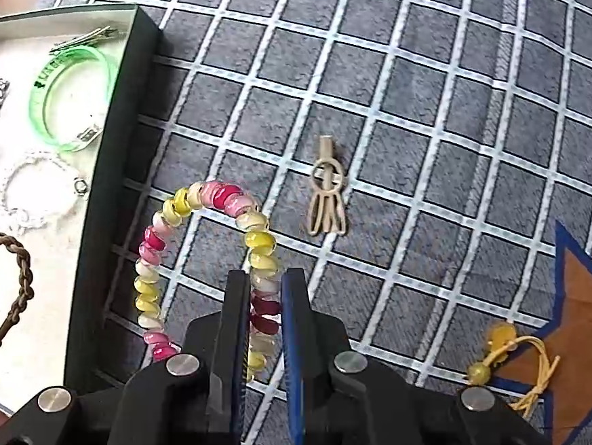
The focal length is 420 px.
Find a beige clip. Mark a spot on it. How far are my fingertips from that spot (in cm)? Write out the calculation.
Where the fingertips would meet: at (265, 294), depth ≈ 12.9 cm
Beige clip: at (327, 201), depth ≈ 23.3 cm
Forward = object depth - fingertip depth = 23.3 - 12.9 = 10.4 cm
Right of the fingertips ≈ 3.6 cm
Down from the fingertips ≈ -2.4 cm
Total distance = sqrt(forward^2 + right^2 + down^2) = sqrt(10.4^2 + 3.6^2 + (-2.4)^2) = 11.3 cm
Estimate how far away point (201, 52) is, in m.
0.269
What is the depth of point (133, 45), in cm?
25.0
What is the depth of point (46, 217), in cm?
27.0
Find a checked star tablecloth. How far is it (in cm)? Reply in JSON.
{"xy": [409, 96], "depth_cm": 23.4}
